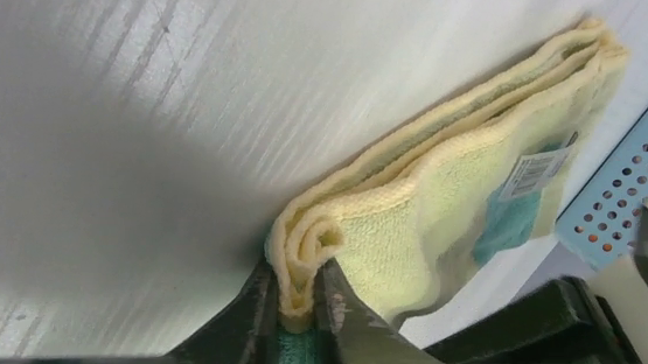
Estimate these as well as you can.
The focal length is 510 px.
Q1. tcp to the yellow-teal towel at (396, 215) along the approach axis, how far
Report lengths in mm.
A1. Around 13 mm.

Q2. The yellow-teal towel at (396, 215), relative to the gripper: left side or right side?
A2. Right.

